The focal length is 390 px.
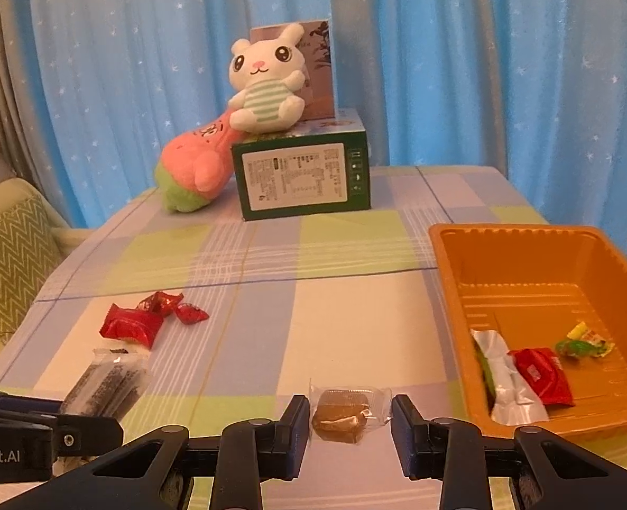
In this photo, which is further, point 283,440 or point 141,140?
point 141,140

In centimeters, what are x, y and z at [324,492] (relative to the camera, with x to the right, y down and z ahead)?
(0.5, 16.4, 24.1)

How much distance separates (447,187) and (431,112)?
0.281 m

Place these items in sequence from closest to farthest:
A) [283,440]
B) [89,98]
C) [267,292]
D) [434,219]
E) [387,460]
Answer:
1. [283,440]
2. [387,460]
3. [267,292]
4. [434,219]
5. [89,98]

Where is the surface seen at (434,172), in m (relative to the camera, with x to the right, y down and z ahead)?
(0.240, -0.171, 0.765)

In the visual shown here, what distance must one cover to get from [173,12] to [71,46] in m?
0.493

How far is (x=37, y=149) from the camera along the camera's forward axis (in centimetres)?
124.5

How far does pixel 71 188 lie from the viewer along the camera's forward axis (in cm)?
135.0

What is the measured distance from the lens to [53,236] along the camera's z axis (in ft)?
4.127

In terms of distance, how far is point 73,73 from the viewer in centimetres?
107.7

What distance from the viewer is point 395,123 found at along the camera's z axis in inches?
34.31

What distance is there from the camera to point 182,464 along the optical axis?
0.247 feet

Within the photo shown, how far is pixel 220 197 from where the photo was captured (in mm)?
758

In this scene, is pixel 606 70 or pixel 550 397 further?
pixel 606 70

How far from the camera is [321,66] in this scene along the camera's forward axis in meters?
0.650

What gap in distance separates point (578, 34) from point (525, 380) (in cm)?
77.4

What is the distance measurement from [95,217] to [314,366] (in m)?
1.368

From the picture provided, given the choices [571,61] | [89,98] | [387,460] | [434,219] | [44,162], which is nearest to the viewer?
[387,460]

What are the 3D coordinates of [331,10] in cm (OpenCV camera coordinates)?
(2.5, -52.0, 72.4)

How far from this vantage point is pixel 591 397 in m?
0.266

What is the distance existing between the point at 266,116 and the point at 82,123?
98.7 centimetres

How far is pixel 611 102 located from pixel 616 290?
22.46 inches

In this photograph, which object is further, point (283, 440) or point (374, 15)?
point (374, 15)
